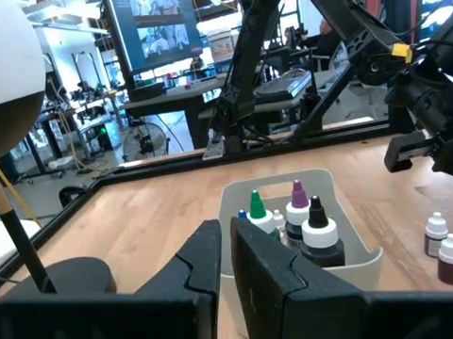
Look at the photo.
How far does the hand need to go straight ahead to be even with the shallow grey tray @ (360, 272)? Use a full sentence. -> Along the gripper's pointing direction, the shallow grey tray @ (360, 272) lies ahead of the fingertips by 3.5 in.
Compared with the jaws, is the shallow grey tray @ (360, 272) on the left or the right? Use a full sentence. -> Measured against the claw, the shallow grey tray @ (360, 272) lies right.
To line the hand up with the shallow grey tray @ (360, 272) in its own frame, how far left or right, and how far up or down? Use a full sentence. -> The in-plane displacement from the gripper axis to the shallow grey tray @ (360, 272) amounts to 4.4 in right and 3.5 in down.
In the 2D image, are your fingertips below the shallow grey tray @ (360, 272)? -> No.
